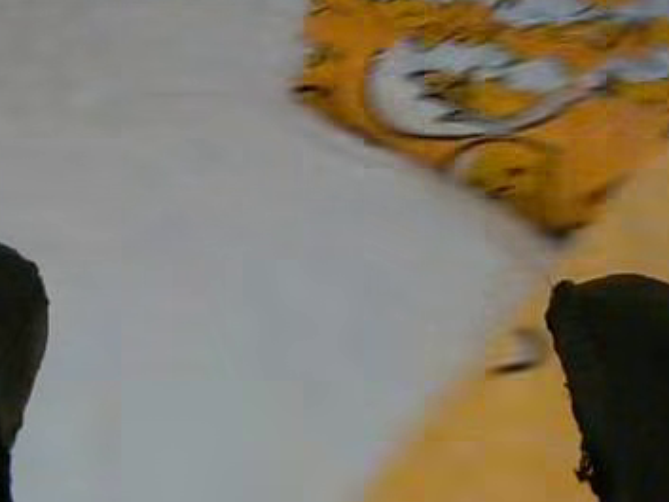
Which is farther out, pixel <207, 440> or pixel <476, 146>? pixel <476, 146>
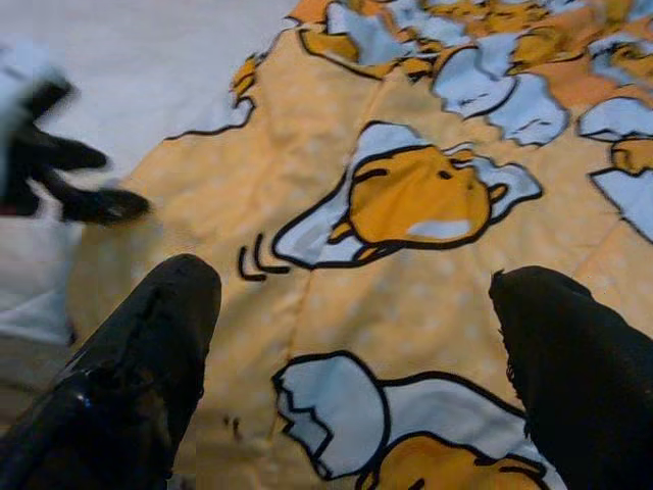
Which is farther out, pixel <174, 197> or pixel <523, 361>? pixel <174, 197>
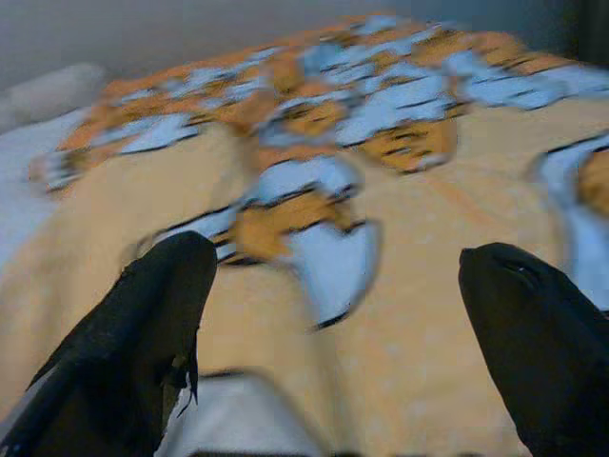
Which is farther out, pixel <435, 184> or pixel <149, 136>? pixel <149, 136>
